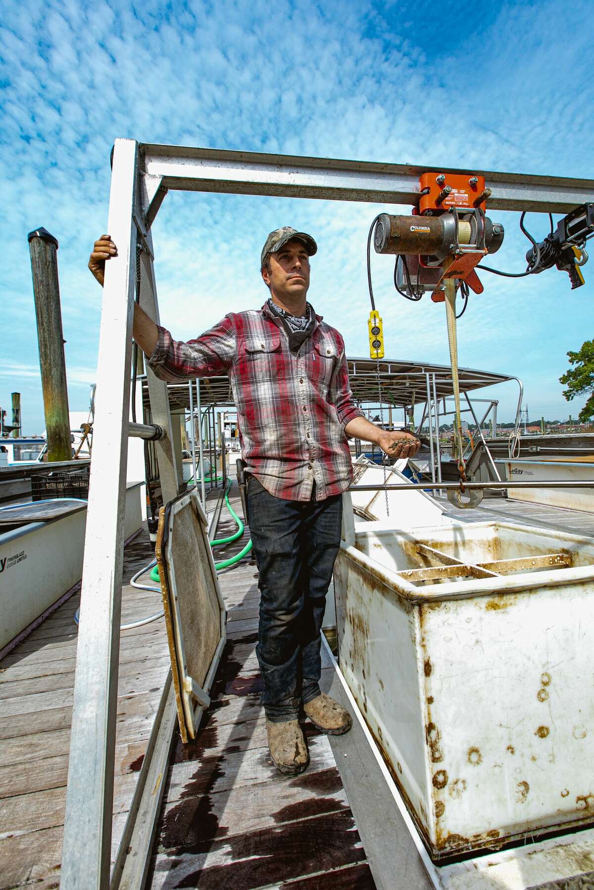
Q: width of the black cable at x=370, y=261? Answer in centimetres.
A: 1.2 cm
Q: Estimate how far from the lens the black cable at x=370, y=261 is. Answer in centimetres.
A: 166.4 cm
